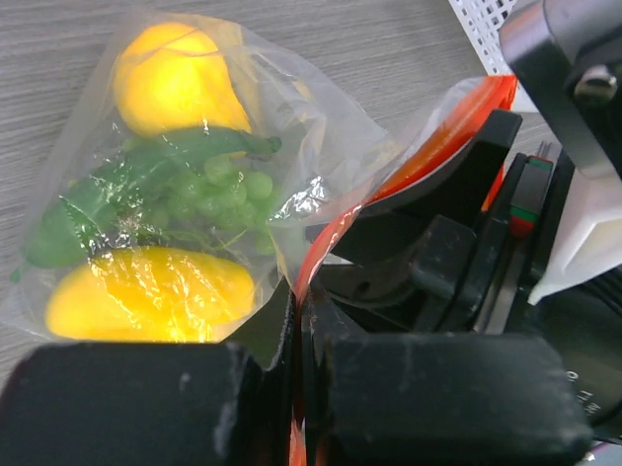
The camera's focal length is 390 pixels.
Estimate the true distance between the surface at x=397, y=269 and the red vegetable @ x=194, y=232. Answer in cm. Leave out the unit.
not in frame
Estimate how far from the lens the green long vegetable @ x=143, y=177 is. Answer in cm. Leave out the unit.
26.0
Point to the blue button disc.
not in this picture
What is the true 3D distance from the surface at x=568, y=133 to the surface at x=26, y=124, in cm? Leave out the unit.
29.5
